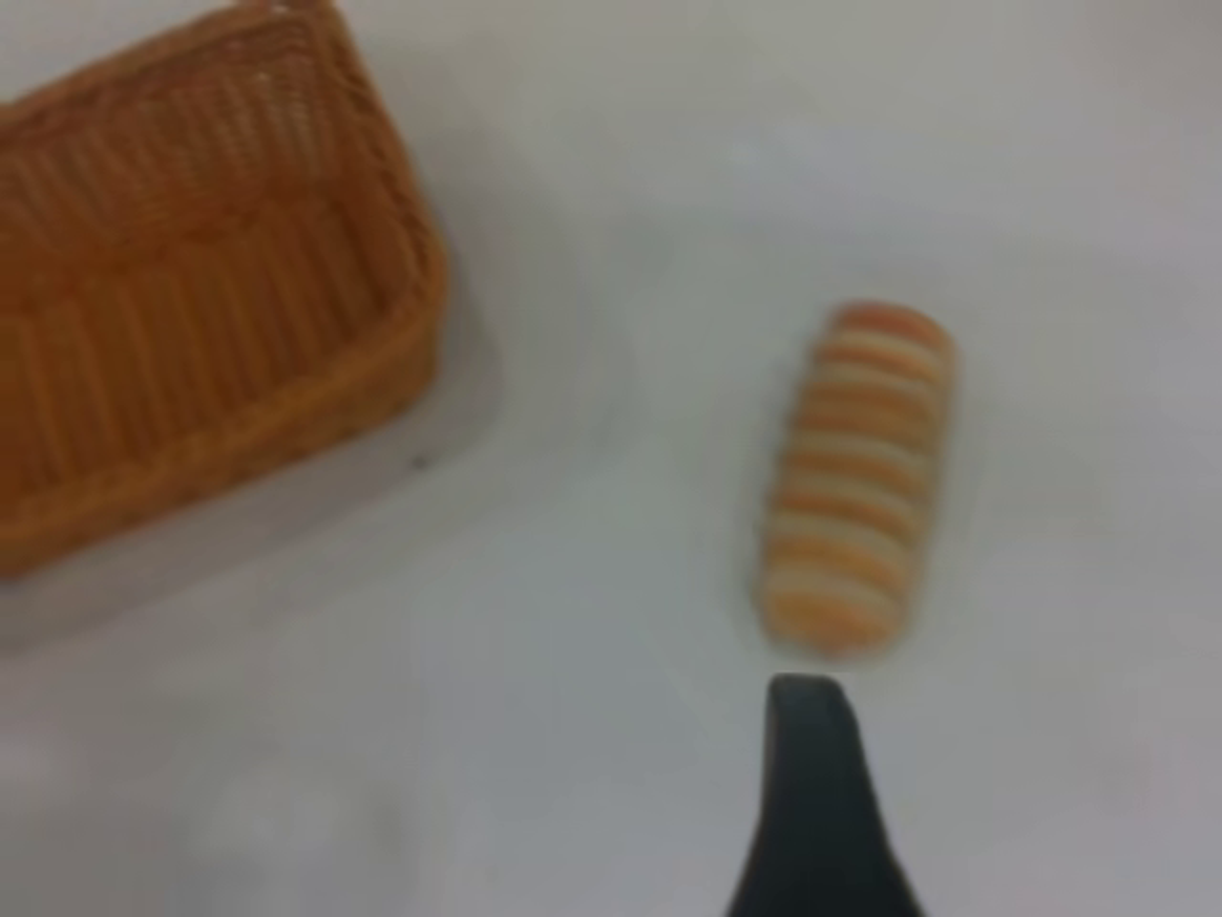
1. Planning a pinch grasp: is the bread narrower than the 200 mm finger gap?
yes
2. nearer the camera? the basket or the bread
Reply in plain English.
The bread is closest.
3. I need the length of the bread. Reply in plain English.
140 mm or so.
